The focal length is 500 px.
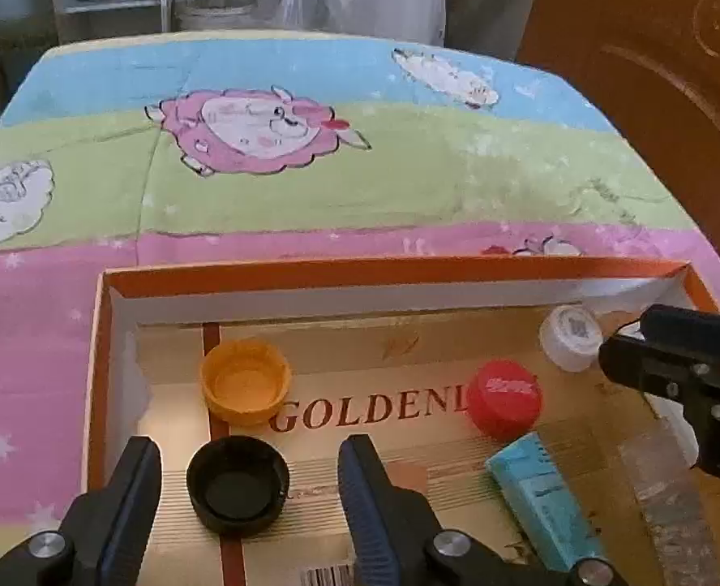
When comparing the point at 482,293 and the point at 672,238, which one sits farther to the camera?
the point at 672,238

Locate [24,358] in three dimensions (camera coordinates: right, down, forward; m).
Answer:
(-0.126, 0.024, 0.157)

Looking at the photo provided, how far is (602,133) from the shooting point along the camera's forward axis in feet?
1.395

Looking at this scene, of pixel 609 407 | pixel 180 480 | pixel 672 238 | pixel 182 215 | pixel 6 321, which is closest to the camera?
pixel 180 480

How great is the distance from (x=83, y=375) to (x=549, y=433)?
18.2cm

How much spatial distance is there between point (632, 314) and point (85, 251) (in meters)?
0.283

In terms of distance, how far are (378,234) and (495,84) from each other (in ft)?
0.906

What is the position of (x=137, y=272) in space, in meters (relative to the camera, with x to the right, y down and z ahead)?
(-0.075, -0.008, 0.157)

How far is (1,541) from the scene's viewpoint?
11.2 cm

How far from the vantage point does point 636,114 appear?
26.21 inches

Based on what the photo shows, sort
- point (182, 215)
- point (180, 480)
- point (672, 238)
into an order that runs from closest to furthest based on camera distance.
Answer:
point (180, 480), point (182, 215), point (672, 238)

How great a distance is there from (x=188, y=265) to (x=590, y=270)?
0.599 feet

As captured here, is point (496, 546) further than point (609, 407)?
No

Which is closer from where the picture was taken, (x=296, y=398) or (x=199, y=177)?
(x=296, y=398)

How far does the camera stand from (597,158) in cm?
38.0

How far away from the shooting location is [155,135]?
0.884 feet

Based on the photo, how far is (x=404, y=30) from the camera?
119.7 centimetres

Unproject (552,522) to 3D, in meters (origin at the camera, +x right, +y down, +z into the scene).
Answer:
(0.068, 0.074, 0.147)

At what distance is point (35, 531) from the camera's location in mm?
119

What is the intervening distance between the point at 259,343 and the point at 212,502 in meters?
0.060

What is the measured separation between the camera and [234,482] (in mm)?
136

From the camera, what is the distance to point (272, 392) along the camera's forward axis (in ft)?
0.545

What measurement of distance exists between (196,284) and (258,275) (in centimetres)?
2.2
